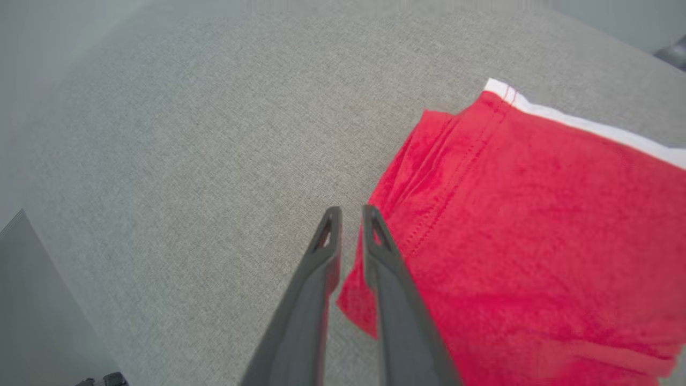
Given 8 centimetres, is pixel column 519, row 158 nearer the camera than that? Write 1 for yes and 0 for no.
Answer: 0
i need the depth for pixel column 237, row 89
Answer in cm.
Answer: 22.9
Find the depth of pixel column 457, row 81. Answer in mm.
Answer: 210
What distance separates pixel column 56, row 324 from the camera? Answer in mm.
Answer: 213
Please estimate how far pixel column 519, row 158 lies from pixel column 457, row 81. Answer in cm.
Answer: 10.6
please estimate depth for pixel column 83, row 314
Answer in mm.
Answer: 200
